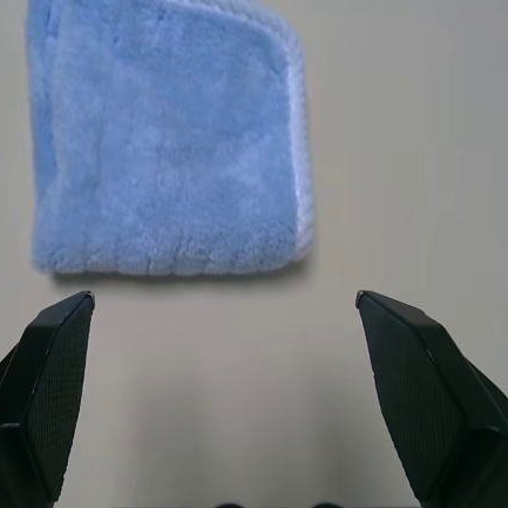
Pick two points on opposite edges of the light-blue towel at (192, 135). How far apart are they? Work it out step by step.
Actual span ≈ 12.9 cm
Edge pixels: (33, 138), (306, 134)
Span in the image = √((306 - 33)² + (138 - 134)²) = 273 px
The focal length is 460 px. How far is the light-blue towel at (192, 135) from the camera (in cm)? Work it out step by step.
Depth = focal length × actual span / span in the image = 460 × 12.9 / 273 = 21.7 cm
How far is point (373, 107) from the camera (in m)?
0.228
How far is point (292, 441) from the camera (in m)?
0.209
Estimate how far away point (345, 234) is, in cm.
22.0
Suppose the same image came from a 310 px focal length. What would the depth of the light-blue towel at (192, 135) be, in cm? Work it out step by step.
Depth = focal length × actual span / span in the image = 310 × 12.9 / 273 = 14.6 cm
